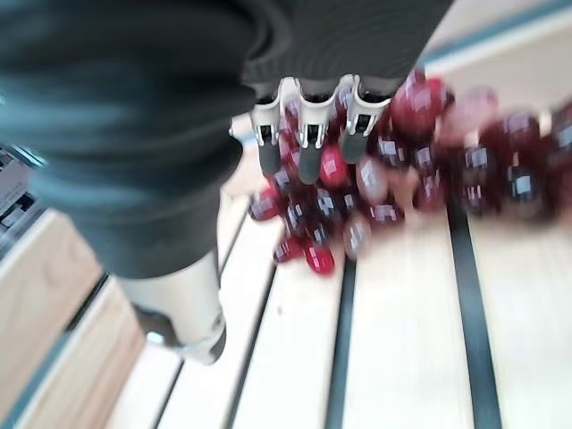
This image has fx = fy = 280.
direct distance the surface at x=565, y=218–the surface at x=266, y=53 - 19.7 centimeters
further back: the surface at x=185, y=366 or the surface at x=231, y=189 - The surface at x=231, y=189
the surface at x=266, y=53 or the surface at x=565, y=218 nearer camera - The surface at x=266, y=53
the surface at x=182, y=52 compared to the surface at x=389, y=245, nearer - The surface at x=182, y=52
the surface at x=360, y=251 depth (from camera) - 21.4 centimeters
